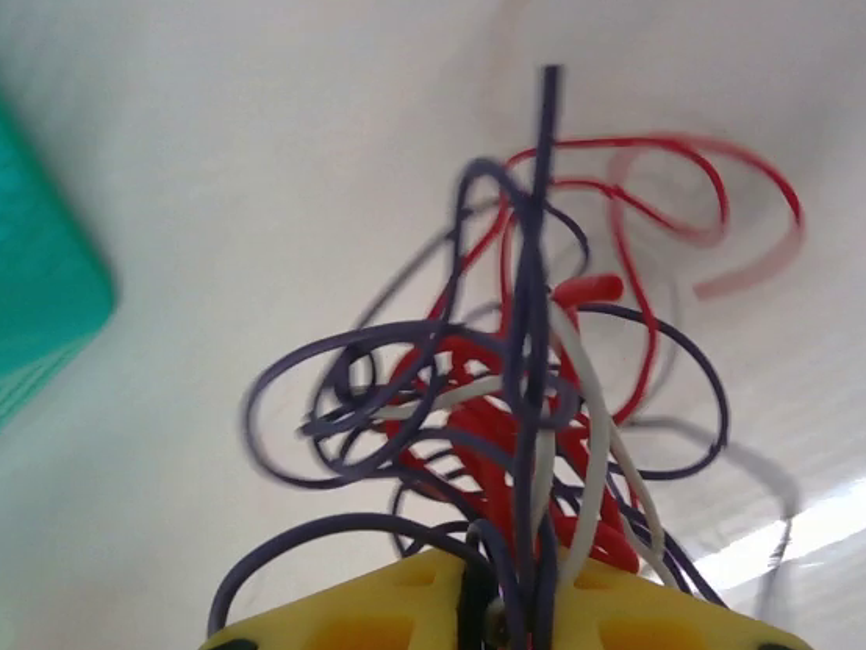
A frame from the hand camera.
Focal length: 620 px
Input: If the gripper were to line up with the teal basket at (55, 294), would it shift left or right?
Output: left
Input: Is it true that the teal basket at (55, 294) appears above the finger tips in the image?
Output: yes
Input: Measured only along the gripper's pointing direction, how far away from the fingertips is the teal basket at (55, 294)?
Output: 0.114 m
